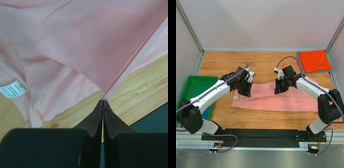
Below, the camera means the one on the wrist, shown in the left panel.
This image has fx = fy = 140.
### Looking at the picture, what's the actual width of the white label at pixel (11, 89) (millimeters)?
24 mm.

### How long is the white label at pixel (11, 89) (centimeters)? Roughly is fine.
4 cm.

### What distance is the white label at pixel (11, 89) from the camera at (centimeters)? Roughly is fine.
22 cm.

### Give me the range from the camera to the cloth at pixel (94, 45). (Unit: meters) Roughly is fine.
0.22 m.

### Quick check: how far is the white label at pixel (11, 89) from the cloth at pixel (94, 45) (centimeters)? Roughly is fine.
15 cm.

